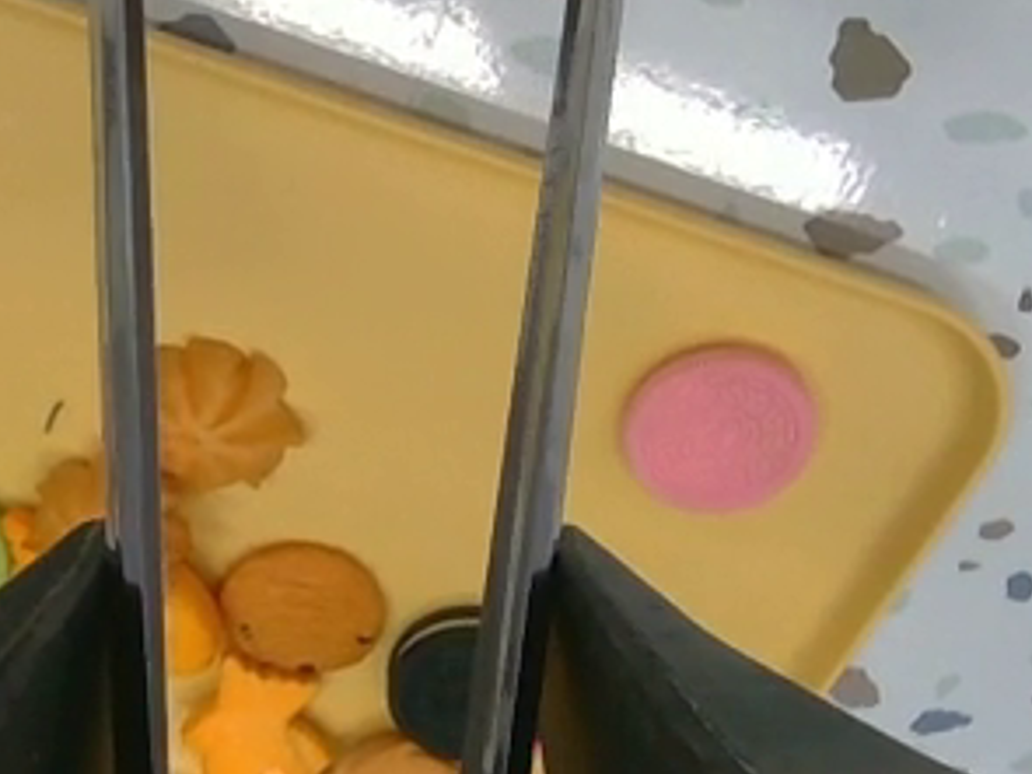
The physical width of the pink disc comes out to 4.4 cm.
